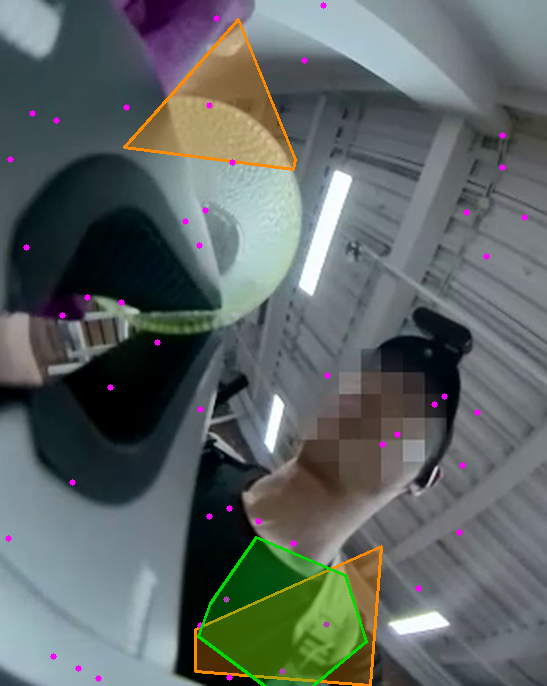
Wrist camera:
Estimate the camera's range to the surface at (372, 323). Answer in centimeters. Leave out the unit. 210
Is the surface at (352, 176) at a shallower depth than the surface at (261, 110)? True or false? true
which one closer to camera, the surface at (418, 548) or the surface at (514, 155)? surface at (514, 155)
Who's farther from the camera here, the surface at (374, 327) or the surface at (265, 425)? surface at (265, 425)
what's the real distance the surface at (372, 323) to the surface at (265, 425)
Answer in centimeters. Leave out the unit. 325
